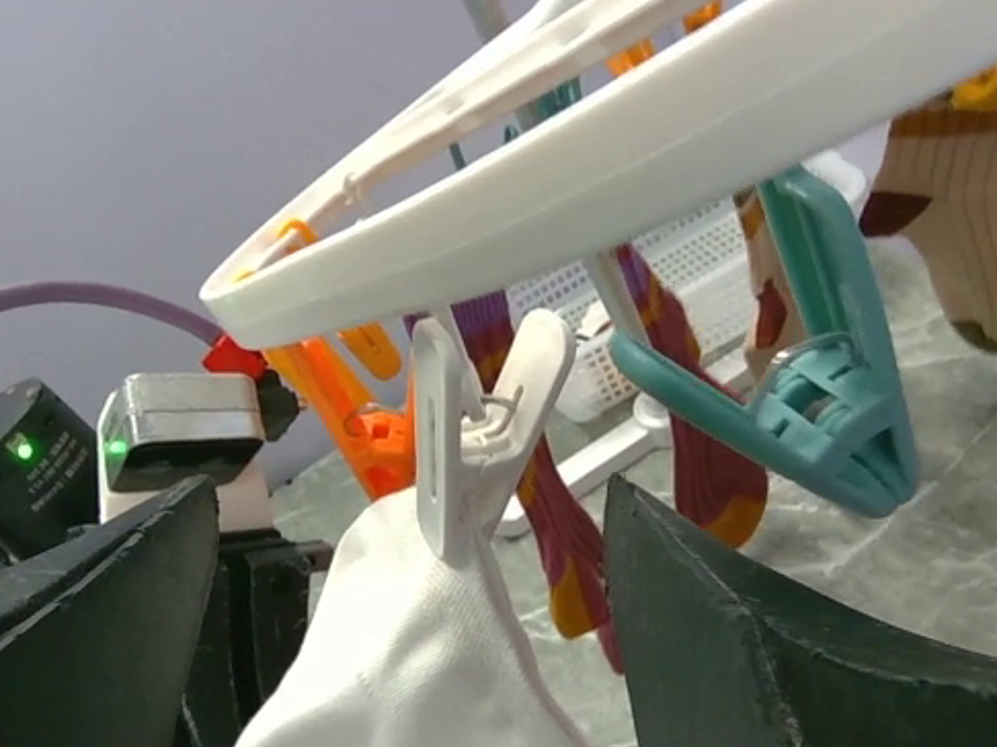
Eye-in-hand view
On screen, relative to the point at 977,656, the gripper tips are higher.
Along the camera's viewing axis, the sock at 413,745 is 186 millimeters out.
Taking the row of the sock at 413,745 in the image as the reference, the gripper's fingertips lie above it.
